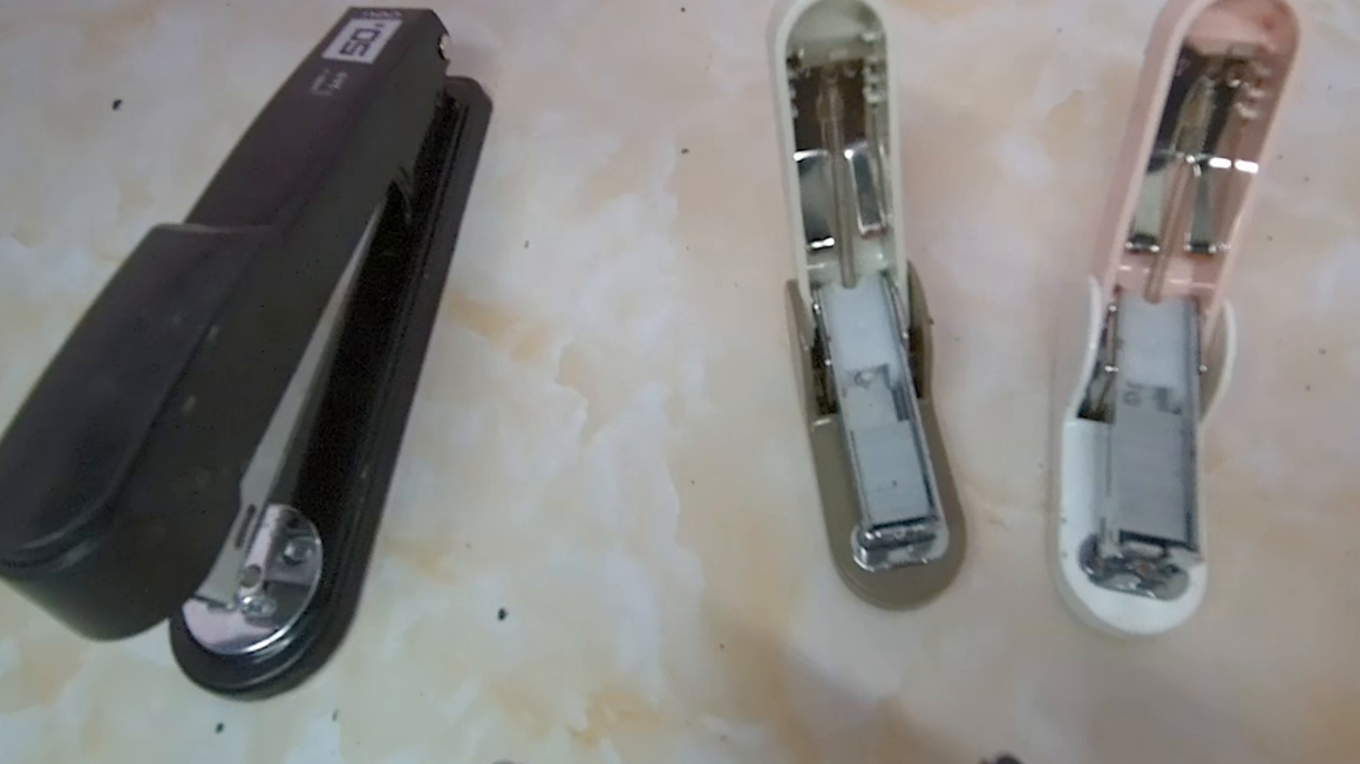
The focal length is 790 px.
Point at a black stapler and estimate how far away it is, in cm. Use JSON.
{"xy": [184, 478], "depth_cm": 12.9}
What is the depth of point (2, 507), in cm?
11.6
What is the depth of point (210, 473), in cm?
13.4
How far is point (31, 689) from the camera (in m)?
0.166
